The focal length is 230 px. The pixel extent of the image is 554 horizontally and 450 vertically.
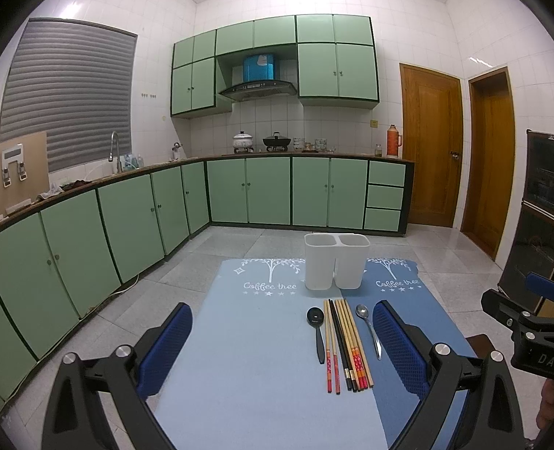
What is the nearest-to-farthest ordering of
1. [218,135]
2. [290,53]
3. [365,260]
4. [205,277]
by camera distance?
[365,260] → [205,277] → [290,53] → [218,135]

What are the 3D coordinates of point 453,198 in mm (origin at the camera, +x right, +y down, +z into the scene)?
(2289, -388, 2228)

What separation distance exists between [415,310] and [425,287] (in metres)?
0.113

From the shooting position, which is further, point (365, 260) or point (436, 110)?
point (436, 110)

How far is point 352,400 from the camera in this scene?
0.798 ft

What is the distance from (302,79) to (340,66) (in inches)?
15.96

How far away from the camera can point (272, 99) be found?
240.1cm

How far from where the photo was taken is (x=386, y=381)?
264mm

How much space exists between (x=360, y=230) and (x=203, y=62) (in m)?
2.574

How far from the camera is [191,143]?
281.1 centimetres

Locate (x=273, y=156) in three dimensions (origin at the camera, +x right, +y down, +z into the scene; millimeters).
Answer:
(-39, -672, 2109)

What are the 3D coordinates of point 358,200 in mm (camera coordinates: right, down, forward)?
(786, -246, 2050)

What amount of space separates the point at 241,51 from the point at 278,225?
1.995m

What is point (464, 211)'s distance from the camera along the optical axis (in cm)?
212.1

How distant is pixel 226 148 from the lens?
107.61 inches

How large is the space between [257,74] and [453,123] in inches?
95.59

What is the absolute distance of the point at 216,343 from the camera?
36.8 centimetres

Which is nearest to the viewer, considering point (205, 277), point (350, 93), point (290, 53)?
point (205, 277)

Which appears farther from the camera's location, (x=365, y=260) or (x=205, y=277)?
(x=205, y=277)

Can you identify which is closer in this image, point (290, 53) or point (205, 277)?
point (205, 277)

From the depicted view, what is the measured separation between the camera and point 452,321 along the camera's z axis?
0.357 m

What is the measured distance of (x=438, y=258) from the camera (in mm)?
1601

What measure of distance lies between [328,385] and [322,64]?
2380mm
